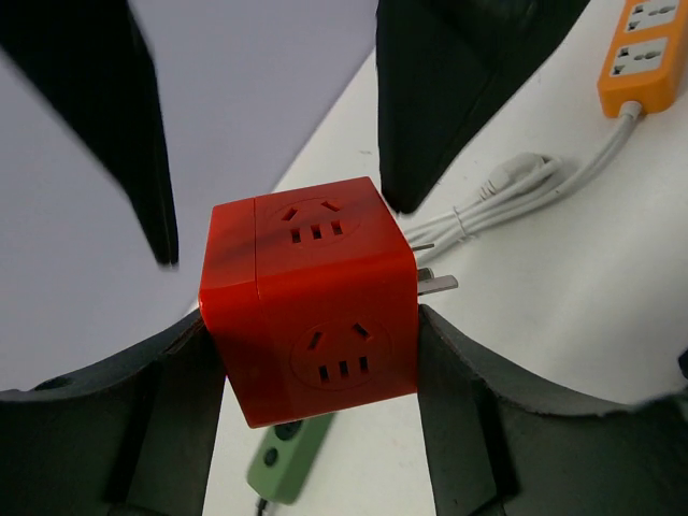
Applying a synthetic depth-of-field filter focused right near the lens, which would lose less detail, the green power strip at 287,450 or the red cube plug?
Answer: the red cube plug
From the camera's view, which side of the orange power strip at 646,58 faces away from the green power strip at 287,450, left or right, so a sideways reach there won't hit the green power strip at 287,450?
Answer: right
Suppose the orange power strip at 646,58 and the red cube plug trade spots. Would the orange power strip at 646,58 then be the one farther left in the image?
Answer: yes
